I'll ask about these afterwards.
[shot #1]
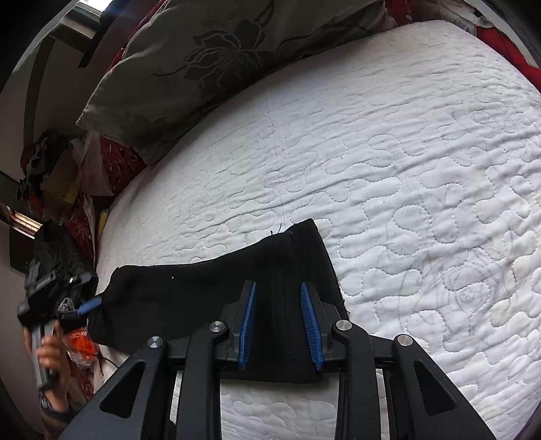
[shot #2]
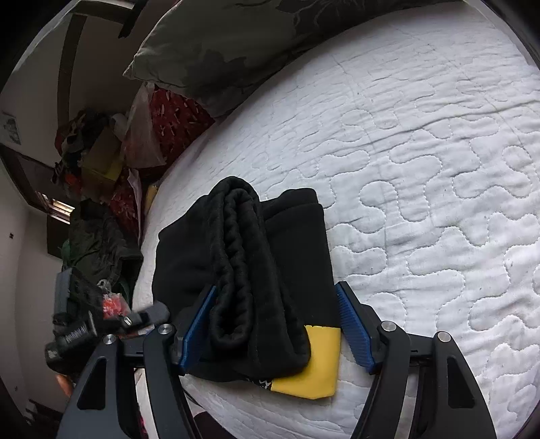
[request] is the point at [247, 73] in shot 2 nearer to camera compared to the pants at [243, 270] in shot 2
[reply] No
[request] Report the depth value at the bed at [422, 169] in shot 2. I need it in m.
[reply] Roughly 0.089 meters
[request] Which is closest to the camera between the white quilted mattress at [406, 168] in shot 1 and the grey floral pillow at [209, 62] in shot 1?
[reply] The white quilted mattress
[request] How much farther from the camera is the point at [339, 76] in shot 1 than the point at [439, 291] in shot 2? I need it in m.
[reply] 0.109 meters
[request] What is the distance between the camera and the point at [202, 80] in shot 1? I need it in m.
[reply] Roughly 0.272 meters
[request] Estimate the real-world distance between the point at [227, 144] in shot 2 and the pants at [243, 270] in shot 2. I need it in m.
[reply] Roughly 0.240 meters
